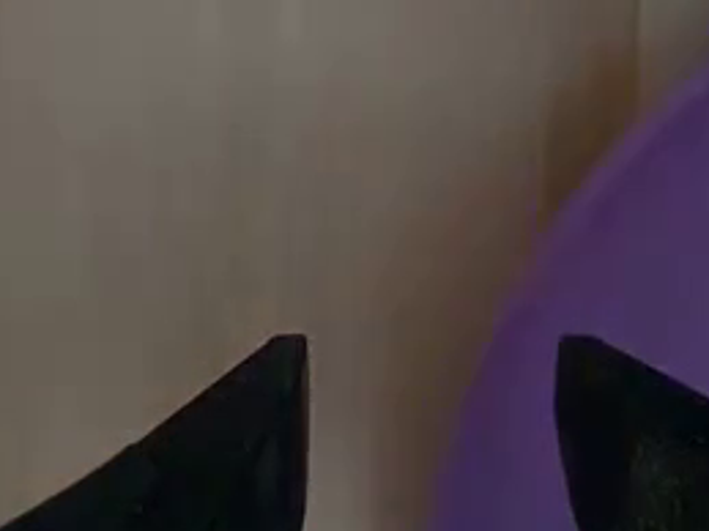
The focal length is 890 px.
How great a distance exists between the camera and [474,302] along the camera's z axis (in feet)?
0.475

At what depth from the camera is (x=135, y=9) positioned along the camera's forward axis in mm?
134

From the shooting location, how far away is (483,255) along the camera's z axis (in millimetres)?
144

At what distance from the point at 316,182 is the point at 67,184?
0.125 feet

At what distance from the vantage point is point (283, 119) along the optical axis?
13.8cm

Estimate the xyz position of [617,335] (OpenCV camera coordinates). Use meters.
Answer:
(0.043, 0.011, 0.144)

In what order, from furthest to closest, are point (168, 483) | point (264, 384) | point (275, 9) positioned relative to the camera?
1. point (275, 9)
2. point (264, 384)
3. point (168, 483)

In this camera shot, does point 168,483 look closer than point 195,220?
Yes

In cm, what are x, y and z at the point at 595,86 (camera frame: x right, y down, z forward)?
(3.9, -2.9, 14.3)

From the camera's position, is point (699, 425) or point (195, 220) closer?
point (699, 425)

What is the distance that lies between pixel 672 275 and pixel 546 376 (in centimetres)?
2.6

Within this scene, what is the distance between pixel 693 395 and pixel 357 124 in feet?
0.232

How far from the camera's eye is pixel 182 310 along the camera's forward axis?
5.50 inches

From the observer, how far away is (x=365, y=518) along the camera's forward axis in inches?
5.78

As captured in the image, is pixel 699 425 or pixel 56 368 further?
pixel 56 368

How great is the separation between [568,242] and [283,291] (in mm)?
46

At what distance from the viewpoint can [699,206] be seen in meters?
0.142

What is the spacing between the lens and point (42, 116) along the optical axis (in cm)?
13.4

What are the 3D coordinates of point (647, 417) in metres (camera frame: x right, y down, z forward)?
(0.027, 0.014, 0.082)

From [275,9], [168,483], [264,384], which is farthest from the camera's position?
[275,9]

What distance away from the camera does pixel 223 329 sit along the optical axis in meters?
0.141

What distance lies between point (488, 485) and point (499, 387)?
0.016 m

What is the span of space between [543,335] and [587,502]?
4.9cm
